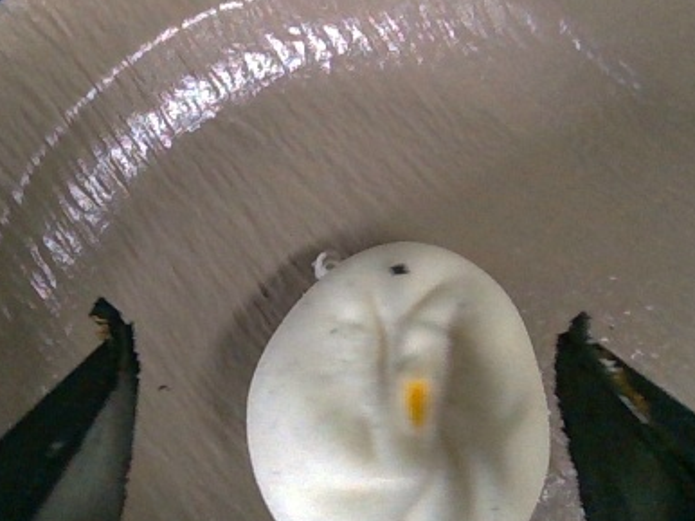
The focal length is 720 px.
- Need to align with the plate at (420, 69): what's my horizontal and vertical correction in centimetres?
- I'd say 2.5 cm right and 1.3 cm up.
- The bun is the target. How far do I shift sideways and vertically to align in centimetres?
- About 1.2 cm right and 2.0 cm down.
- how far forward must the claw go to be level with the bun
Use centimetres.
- Around 0.8 cm to go.
